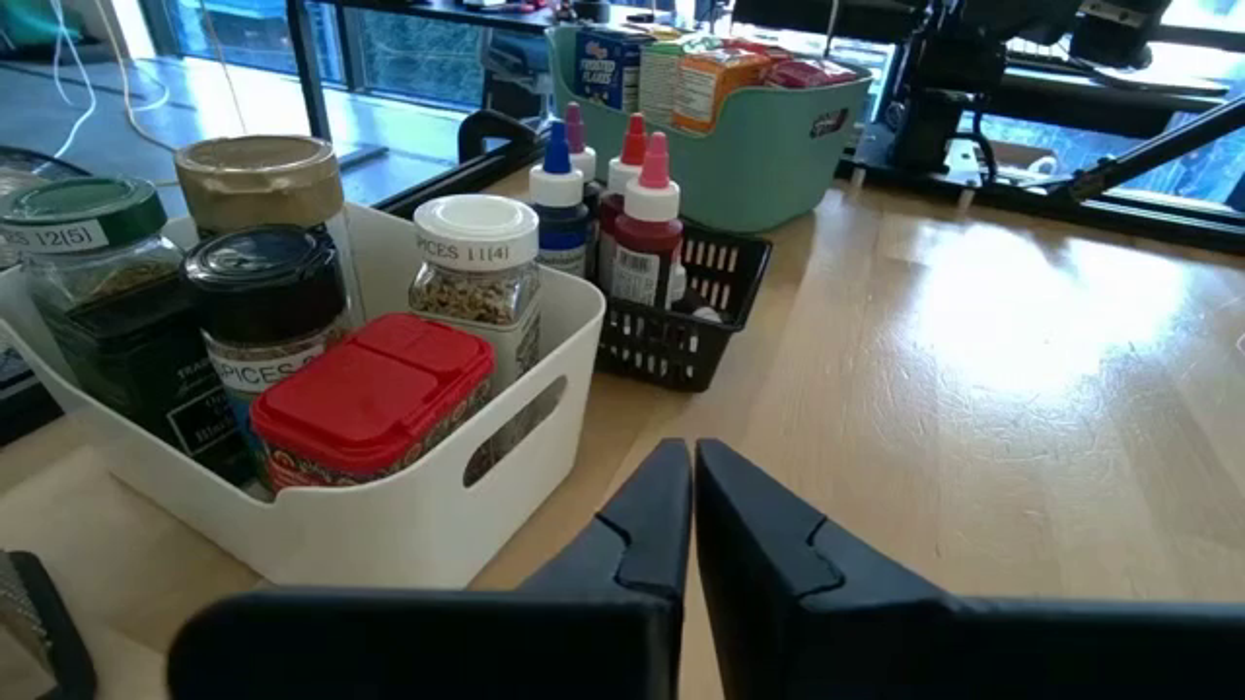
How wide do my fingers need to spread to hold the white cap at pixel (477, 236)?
4.2cm
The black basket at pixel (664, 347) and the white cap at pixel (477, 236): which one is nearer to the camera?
the white cap
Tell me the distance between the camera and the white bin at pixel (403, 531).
18.2cm
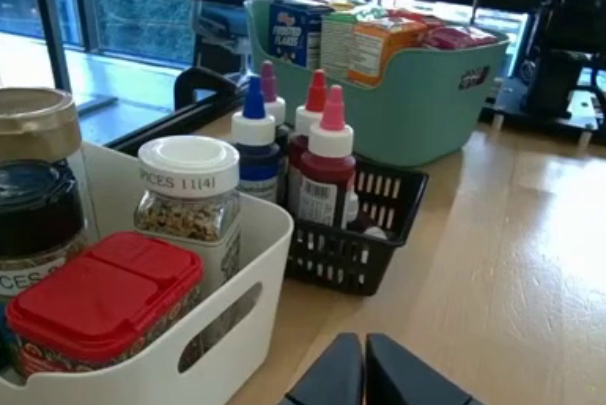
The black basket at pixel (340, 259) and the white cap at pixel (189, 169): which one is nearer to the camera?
the white cap
